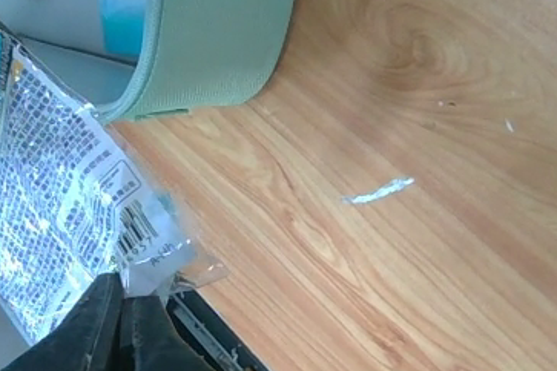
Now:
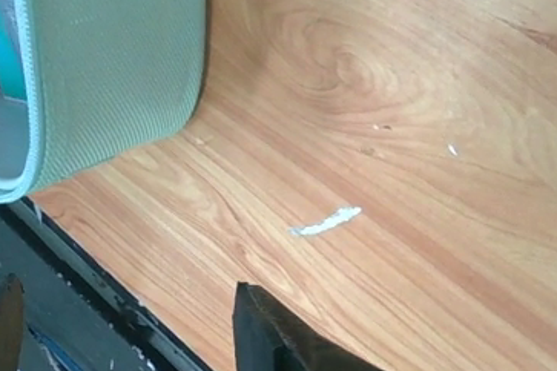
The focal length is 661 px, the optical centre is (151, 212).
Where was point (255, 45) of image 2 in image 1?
[337, 24]
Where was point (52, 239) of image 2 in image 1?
hidden
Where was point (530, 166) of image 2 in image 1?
out of view
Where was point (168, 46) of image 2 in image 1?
[261, 12]
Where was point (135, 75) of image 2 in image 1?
[232, 30]
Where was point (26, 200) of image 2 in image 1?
hidden
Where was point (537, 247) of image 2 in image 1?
out of view
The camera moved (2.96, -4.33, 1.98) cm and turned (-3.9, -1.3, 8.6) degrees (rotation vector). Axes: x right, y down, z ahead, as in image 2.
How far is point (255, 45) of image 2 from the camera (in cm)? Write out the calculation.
Same point in image 1: (337, 24)
Lens distortion: small
With the camera's turn undone = (337, 24) rotated by (3.9, 1.3, -8.6) degrees = (323, -55)
Shift in y = -55 - 45 = -100 px
Pixels from centre = -55 - 212 = -267 px
Depth = (focal length × move down - pixels from centre × move ahead) / shift = (661 × (-4.33) - (-267) × 1.98) / (-100) = (-2862.13 - (-528.66)) / (-100) = -2333.47 / (-100) = 23.3 cm
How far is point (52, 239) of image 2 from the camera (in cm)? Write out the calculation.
Same point in image 1: hidden, so can't triangulate
Depth by eye ≈ 39.3 cm
